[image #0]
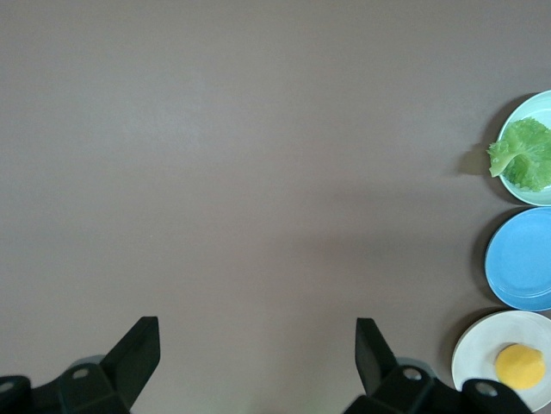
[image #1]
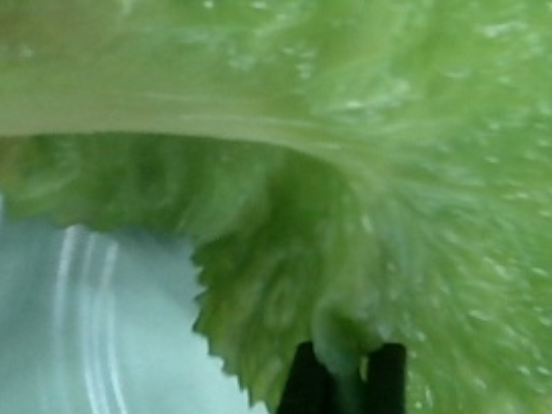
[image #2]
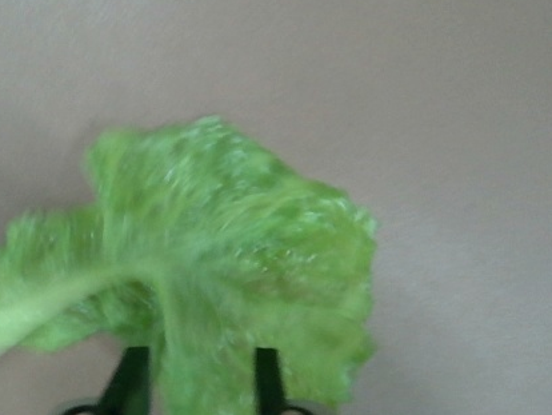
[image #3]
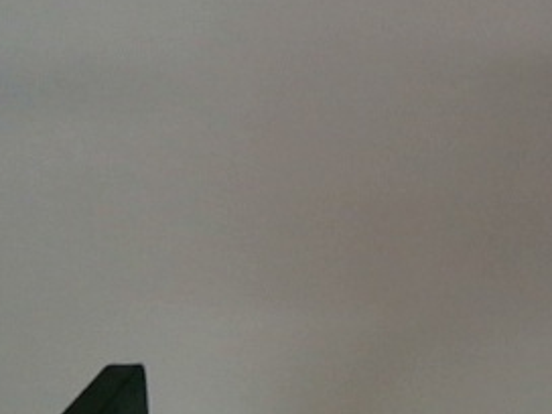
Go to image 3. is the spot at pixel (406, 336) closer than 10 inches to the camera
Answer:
no
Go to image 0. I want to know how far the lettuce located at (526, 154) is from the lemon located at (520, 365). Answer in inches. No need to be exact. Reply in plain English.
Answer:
My estimate is 15 inches.
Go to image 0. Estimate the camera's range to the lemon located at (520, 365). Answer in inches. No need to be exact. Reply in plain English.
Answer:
The camera is 24 inches from the lemon located at (520, 365).
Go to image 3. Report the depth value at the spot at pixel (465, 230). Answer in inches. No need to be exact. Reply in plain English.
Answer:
That's 20 inches.
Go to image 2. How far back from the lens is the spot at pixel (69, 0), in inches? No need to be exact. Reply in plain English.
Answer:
Estimated at 7 inches.
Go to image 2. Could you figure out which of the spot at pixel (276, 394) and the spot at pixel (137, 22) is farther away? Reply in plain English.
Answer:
The spot at pixel (137, 22) is the farther one.
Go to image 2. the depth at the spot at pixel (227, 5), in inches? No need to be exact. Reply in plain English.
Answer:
The camera is 8 inches from the spot at pixel (227, 5).
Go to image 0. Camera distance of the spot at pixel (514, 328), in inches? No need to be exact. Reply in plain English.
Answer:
The depth is 25 inches.
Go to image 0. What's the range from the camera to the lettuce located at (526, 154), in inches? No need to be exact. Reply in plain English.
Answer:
I'd say 22 inches.
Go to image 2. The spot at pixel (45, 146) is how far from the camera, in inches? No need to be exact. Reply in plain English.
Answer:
Somewhere near 8 inches.
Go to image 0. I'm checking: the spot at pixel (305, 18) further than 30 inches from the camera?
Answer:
no
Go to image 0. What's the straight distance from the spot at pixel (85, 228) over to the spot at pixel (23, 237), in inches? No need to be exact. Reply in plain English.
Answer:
Roughly 5 inches in a straight line.
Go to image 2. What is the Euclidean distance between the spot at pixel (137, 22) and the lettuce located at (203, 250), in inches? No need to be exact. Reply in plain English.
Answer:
It's about 4 inches.
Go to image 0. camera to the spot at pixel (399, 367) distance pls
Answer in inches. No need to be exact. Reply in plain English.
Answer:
The depth is 4 inches.
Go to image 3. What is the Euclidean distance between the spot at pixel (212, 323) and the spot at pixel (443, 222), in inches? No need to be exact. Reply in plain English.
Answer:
About 7 inches.
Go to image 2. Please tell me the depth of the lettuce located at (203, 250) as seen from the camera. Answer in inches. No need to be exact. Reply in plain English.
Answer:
Close to 7 inches.
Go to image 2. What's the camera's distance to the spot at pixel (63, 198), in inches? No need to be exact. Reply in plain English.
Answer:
The spot at pixel (63, 198) sits about 8 inches away.
